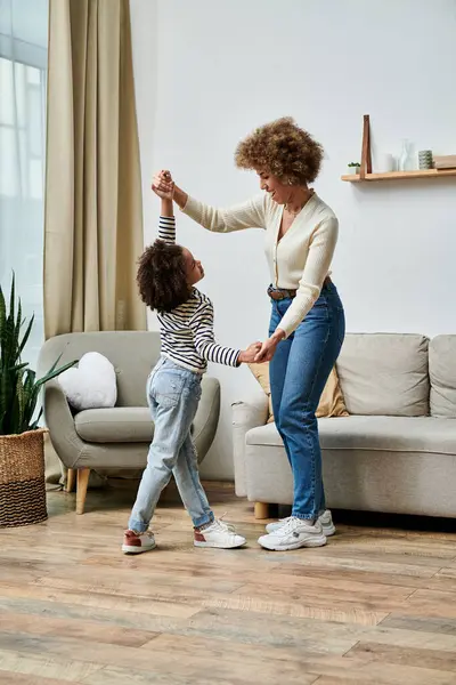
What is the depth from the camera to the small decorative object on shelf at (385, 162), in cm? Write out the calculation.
Edge pixels: (376, 162), (396, 162)
Physical size across the view ≈ 8.5 cm
Size in the image = 396 - 376 = 20 px
Focal length ≈ 1030 px
Depth = focal length * physical size / size in the image = 1030 * 8.5 / 20 = 437.8 cm
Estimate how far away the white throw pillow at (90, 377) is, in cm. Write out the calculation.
Edge pixels: (57, 381), (116, 381)
Physical size across the view ≈ 25.2 cm
Size in the image = 116 - 57 = 59 px
Depth = focal length * physical size / size in the image = 1030 * 25.2 / 59 = 439.9 cm
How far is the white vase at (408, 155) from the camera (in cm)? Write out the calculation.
Edge pixels: (407, 139), (406, 171)
Physical size across the view ≈ 13.6 cm
Size in the image = sqrt((407 - 406)^2 + (171 - 139)^2) = 32 px
Depth = focal length * physical size / size in the image = 1030 * 13.6 / 32 = 437.8 cm
